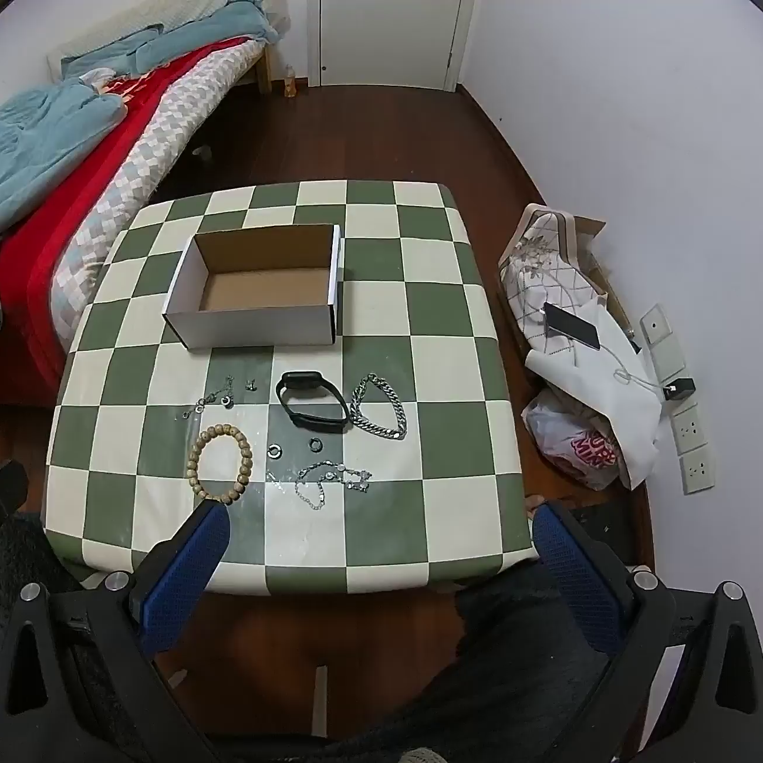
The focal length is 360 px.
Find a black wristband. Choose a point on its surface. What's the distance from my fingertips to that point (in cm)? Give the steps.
Where the fingertips would meet: at (384, 498), depth ~ 12.9 cm
Black wristband: at (294, 380), depth ~ 32.4 cm
Forward = object depth - fingertip depth = 32.4 - 12.9 = 19.5 cm
Right of the fingertips ~ -8.1 cm
Down from the fingertips ~ -5.4 cm
Distance = sqrt(forward**2 + right**2 + down**2) = sqrt(19.5**2 + (-8.1)**2 + (-5.4)**2) = 21.8 cm
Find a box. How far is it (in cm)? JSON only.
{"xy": [248, 287], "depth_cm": 39.2}
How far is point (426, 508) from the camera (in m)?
0.316
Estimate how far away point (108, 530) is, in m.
0.274
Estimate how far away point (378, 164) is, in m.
1.178
